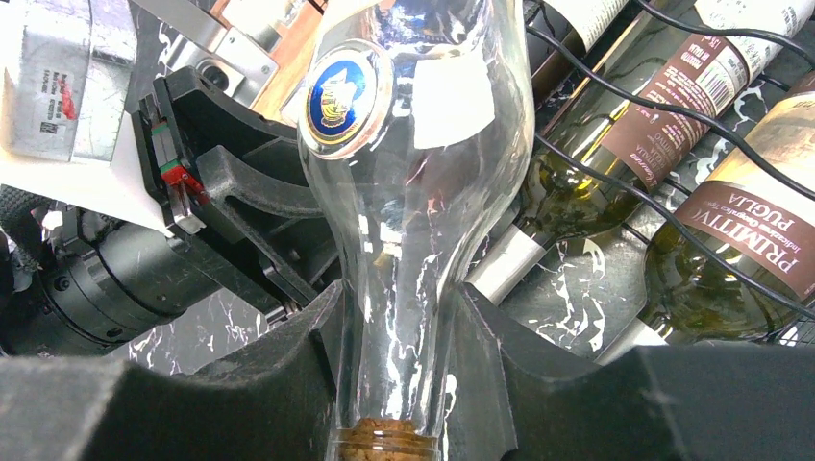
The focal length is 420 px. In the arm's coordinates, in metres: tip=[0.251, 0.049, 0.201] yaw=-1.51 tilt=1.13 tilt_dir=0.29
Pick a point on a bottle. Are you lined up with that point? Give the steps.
Bottle: pixel (686, 69)
Going straight down, the gripper lands at: (402, 288)
Gap right in the image ≈ 0.116 m
Gap up in the image ≈ 0.115 m
Image right, in the arm's axes = (cos(yaw), sin(yaw)) = (cos(-1.51), sin(-1.51)) = (0.061, -0.998)
Image up, in the arm's axes = (-sin(yaw), cos(yaw)) = (0.998, 0.061)
Move = gap right × image right + gap up × image up = 0.116 × (0.061, -0.998) + 0.115 × (0.998, 0.061) = (0.122, -0.109) m
Target = tip + move = (0.251, 0.049) + (0.122, -0.109) = (0.373, -0.060) m
Length of the move = √(0.122² + (-0.109)²) = 0.164 m
Lined up (within 0.02 m)? 0.164 ≥ 0.02, so no
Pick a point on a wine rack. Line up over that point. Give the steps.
Wine rack: pixel (796, 336)
Going straight down, the gripper lands at: (402, 288)
Gap right in the image ≈ 0.167 m
Gap up in the image ≈ -0.023 m
Image right, in the arm's axes = (cos(yaw), sin(yaw)) = (cos(-1.51), sin(-1.51)) = (0.061, -0.998)
Image up, in the arm's axes = (-sin(yaw), cos(yaw)) = (0.998, 0.061)
Move = gap right × image right + gap up × image up = 0.167 × (0.061, -0.998) + (-0.023) × (0.998, 0.061) = (-0.013, -0.168) m
Target = tip + move = (0.251, 0.049) + (-0.013, -0.168) = (0.238, -0.119) m
Length of the move = √((-0.013)² + (-0.168)²) = 0.169 m
Lined up before moving (within 0.02 m)? 0.169 ≥ 0.02, so no
